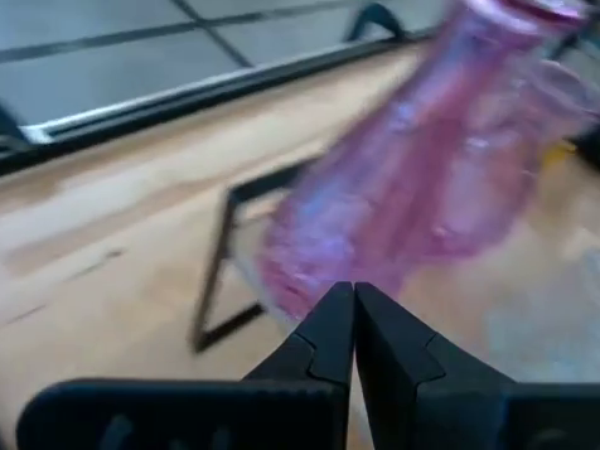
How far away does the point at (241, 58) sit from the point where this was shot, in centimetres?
approximately 208.7 cm
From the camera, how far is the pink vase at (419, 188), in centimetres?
approximately 16.5 cm
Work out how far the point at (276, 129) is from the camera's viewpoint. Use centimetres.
approximately 49.1 cm
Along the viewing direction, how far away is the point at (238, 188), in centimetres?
approximately 18.1 cm
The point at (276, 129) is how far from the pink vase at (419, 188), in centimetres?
approximately 34.9 cm
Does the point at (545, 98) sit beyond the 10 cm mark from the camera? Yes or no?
yes
